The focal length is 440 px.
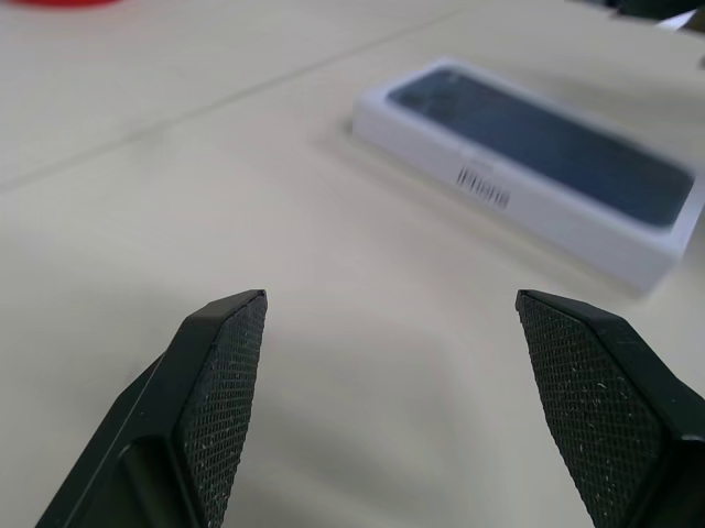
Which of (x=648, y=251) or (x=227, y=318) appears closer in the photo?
(x=227, y=318)

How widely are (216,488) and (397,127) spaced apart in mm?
217

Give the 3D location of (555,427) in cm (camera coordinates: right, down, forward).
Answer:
(4.0, 3.2, 8.5)

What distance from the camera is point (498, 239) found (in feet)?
0.722

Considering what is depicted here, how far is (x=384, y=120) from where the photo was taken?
250 mm

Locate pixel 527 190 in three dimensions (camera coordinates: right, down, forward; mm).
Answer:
(87, -38, 217)

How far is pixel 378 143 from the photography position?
0.868ft

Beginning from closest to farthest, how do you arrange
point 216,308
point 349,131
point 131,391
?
point 131,391 → point 216,308 → point 349,131

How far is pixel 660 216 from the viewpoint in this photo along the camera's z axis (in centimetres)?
21.0

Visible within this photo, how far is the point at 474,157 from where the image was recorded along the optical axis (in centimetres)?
22.5

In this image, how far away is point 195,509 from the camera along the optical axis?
6.2cm

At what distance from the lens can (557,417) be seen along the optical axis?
84 mm

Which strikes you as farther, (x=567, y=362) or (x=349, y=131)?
(x=349, y=131)

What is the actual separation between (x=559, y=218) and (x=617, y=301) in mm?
48

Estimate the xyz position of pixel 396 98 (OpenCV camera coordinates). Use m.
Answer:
(0.025, -0.101, 0.260)

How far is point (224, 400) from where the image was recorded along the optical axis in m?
0.072

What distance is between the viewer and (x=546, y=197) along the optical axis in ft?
0.700

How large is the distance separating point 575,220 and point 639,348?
15.9 cm

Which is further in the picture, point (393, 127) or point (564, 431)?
point (393, 127)

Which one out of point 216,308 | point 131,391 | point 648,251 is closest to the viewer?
point 131,391

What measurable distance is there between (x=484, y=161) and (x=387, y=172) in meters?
0.056
